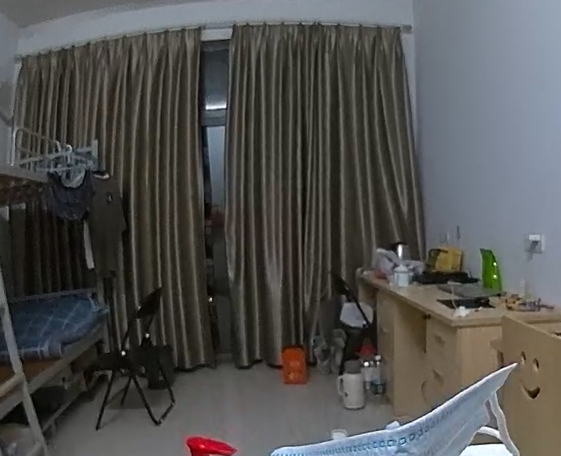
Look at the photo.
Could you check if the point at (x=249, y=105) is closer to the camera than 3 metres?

no

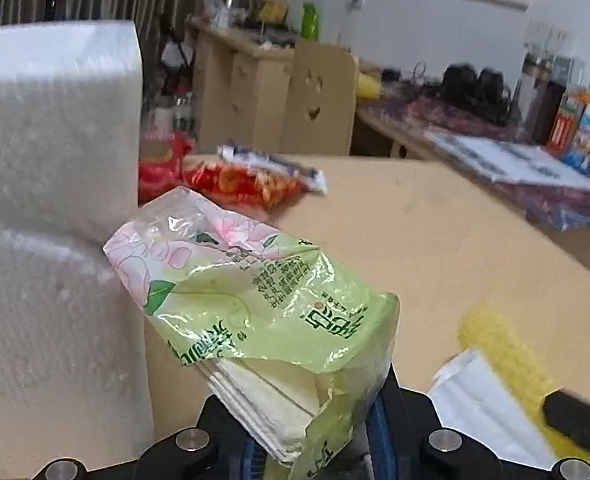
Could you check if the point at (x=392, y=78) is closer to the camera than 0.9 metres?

no

